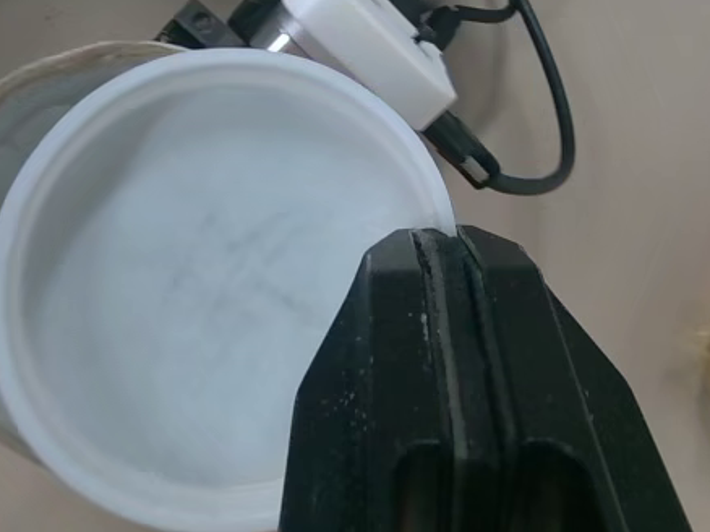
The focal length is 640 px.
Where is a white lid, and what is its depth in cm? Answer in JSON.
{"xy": [192, 219], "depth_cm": 10.3}
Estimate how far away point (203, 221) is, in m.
0.10
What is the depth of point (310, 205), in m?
0.10
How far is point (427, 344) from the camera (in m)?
0.07
